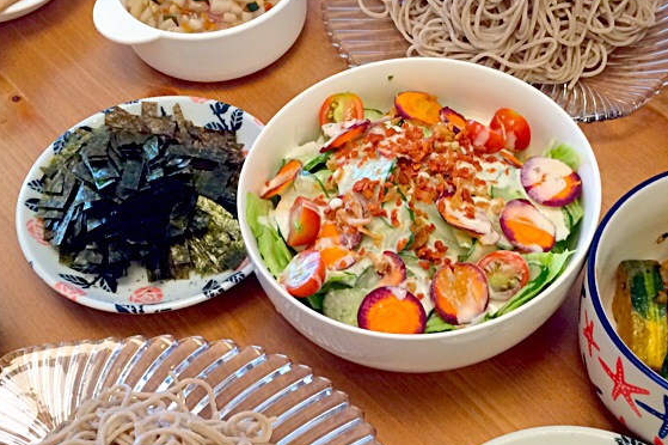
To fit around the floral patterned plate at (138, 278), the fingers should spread 137 mm.
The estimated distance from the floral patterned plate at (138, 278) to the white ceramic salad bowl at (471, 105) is 211 mm.
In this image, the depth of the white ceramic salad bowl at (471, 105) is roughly 663 mm.
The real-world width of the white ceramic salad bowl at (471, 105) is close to 188 mm.
